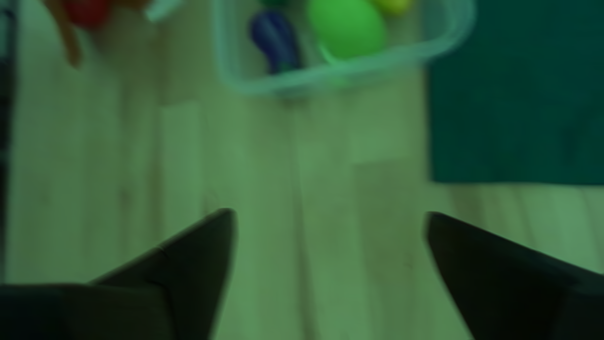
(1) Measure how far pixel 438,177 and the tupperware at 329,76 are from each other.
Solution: They're about 4.5 in apart.
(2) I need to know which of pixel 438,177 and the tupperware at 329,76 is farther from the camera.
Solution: That's pixel 438,177.
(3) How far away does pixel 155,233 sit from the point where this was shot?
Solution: That's 11.5 in.
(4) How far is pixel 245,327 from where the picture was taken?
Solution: I'd estimate 10.2 in.
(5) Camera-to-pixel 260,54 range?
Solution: Estimated at 11.4 in.
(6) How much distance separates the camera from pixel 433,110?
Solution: It's 9.6 in away.
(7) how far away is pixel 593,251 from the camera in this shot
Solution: Somewhere near 8.3 in.
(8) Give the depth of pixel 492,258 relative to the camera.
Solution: Depth: 3.1 in.
